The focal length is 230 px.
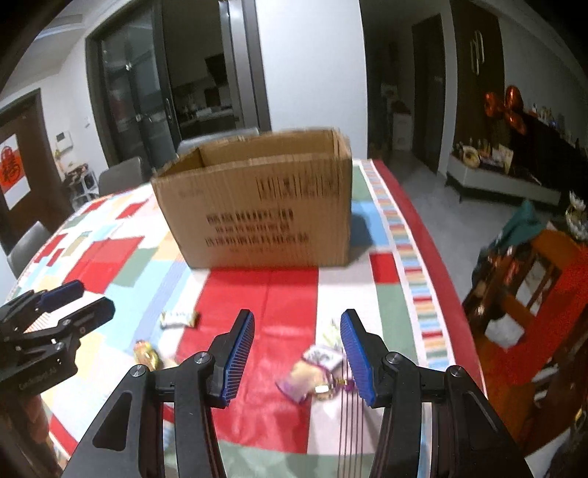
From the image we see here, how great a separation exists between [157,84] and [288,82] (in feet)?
3.368

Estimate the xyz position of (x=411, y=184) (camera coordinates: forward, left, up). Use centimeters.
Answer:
(210.0, -120.0, 73.0)

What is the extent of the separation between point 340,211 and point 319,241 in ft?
0.157

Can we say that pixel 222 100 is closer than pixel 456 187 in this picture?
No

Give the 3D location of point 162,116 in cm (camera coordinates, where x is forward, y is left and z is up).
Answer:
(127.4, 103.5, 104.6)

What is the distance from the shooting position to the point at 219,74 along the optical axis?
2.648 m

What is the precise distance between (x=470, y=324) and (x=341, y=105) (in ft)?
4.284

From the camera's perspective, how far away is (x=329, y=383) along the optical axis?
172mm

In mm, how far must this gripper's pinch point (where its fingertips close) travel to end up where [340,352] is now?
93

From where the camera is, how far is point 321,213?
0.239 m

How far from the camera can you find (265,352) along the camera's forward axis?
0.714 ft

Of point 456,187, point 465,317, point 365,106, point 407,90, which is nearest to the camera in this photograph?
point 465,317

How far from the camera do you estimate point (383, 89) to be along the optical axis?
274.3 cm

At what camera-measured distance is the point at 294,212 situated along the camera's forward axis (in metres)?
0.241

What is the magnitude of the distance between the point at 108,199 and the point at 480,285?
126.8 centimetres

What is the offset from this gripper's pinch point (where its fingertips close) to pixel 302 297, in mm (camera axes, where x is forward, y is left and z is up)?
(140, -5, -16)

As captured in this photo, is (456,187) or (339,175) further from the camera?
(456,187)

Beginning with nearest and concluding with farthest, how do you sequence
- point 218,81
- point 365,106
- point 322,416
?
point 322,416 < point 365,106 < point 218,81

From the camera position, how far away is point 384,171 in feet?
1.770

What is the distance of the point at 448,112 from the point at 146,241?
2.785 metres

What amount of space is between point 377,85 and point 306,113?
2582 mm

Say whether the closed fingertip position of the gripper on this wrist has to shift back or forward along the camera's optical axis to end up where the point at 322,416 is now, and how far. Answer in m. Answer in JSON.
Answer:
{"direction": "forward", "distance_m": 0.034}

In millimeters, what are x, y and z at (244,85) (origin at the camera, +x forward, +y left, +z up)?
(1194, 359, 1133)

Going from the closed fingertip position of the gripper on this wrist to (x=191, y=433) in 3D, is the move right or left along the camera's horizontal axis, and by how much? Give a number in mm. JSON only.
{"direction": "left", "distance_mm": 30}

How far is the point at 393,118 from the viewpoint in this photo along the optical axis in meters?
2.716

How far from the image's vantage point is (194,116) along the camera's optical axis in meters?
2.810
